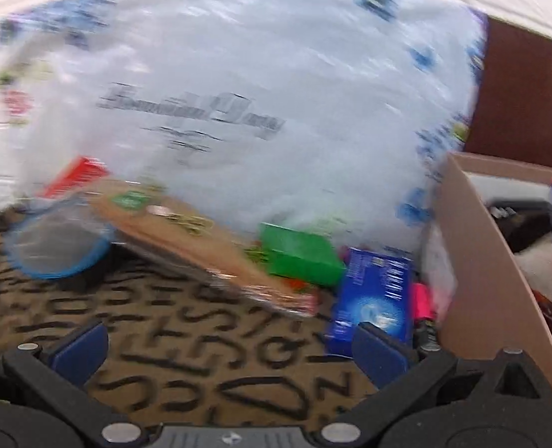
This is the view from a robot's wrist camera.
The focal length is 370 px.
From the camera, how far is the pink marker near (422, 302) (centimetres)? The pink marker near (422, 302) lies at roughly 26.7 centimetres from the camera.
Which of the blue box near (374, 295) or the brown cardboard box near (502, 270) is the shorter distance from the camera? Between the blue box near (374, 295) and the brown cardboard box near (502, 270), the one closer to the camera is the brown cardboard box.
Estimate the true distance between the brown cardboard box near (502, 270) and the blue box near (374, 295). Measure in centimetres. The distance from the brown cardboard box near (502, 270) to the blue box near (374, 295) is 11.7 centimetres.
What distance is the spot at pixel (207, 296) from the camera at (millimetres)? Along the camera's viewing axis, the spot at pixel (207, 296) is 283 millimetres out.
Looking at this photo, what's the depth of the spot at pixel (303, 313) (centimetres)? Relative to the camera, the spot at pixel (303, 313) sits at a depth of 26.2 centimetres.
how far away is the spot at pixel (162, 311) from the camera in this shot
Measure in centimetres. The camera is separated from the spot at pixel (162, 311) by 26.2 centimetres.
